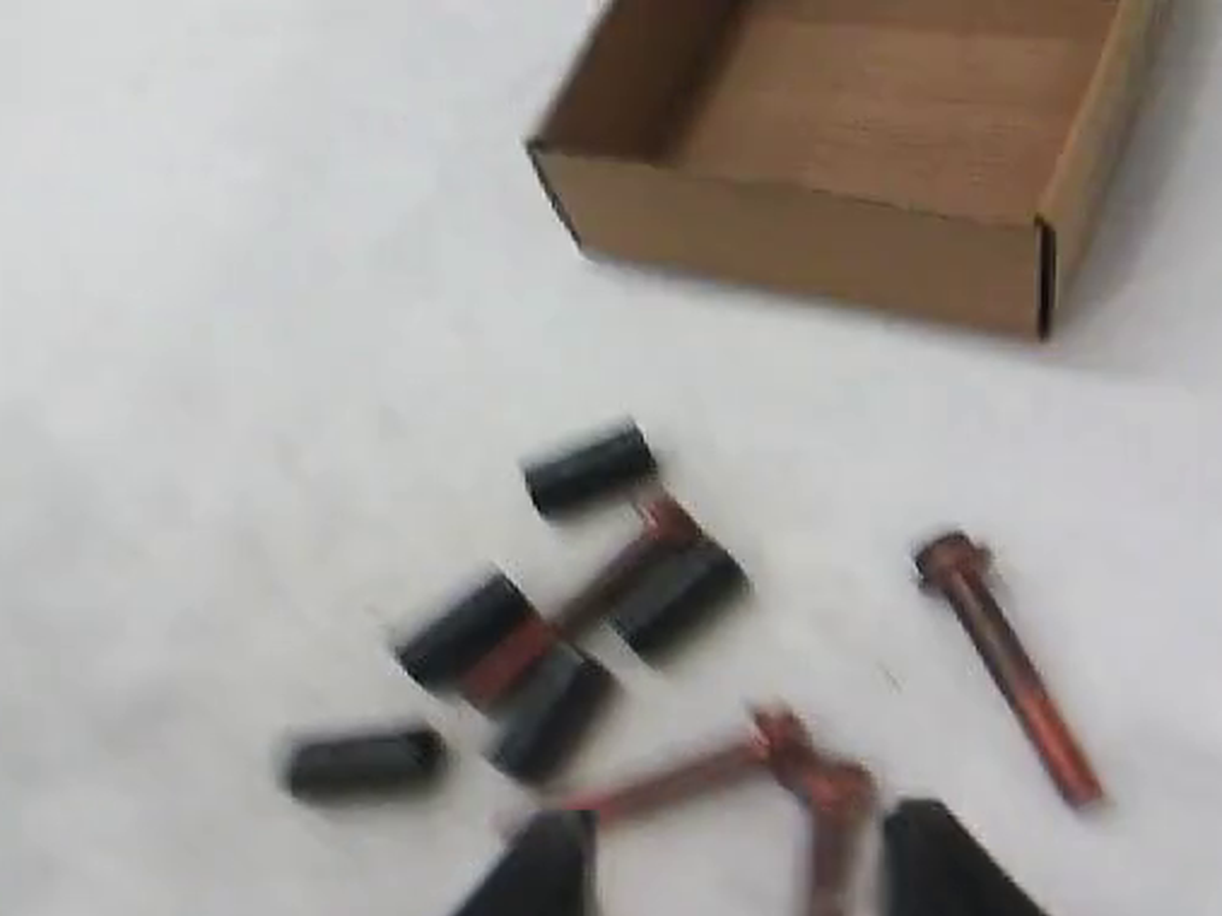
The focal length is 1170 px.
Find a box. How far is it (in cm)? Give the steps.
Position in the image: (890, 155)
Edge pixels: (536, 167), (1112, 167)
Apparent span = 1112 − 536 = 576 px
Real span ≈ 16.5 cm
Depth = focal length × real span / apparent span = 1170 × 16.5 / 576 = 33.5 cm
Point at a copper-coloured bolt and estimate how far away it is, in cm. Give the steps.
Position in the image: (953, 565)
Edge pixels: (941, 537), (1075, 807)
Apparent span = √((1075 − 941)² + (807 − 537)²) = 301 px
Real span ≈ 7.2 cm
Depth = focal length × real span / apparent span = 1170 × 7.2 / 301 = 28.0 cm
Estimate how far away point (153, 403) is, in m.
0.412
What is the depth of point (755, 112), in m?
0.389
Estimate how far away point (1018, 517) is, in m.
0.299
